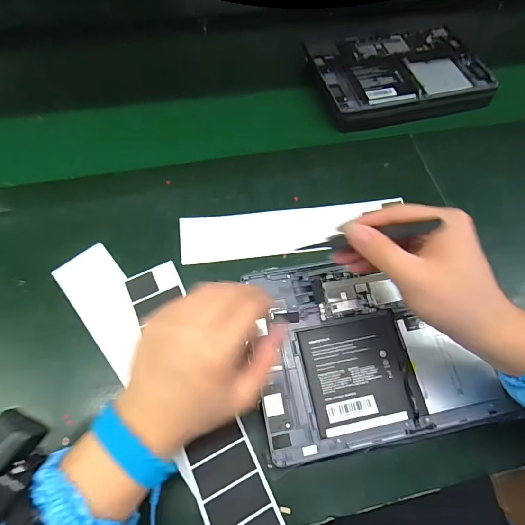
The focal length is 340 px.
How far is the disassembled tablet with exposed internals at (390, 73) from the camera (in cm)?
51.3
